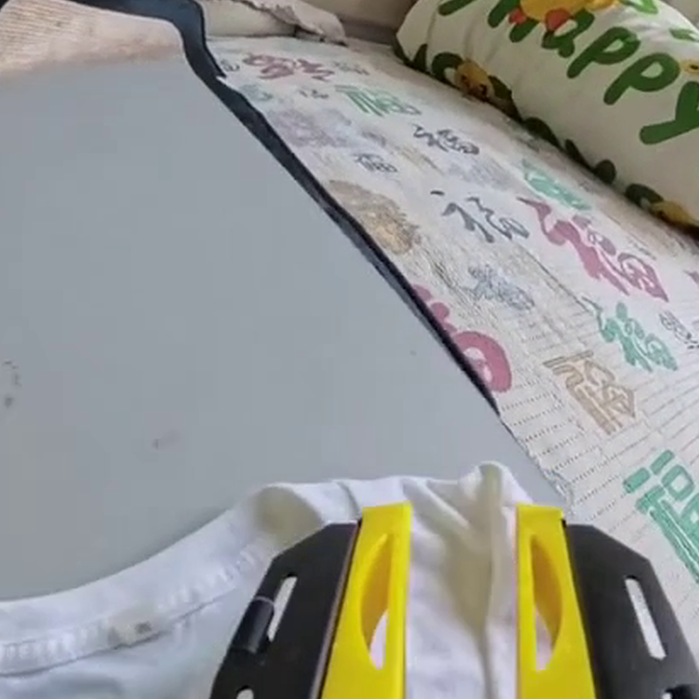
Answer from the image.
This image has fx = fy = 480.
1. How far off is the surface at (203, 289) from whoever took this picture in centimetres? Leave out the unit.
35.3
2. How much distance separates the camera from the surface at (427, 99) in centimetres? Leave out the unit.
106.7
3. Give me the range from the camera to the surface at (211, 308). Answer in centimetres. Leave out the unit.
33.9
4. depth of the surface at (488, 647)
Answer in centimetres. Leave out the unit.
18.6
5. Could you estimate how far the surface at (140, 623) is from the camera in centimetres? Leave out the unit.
17.2
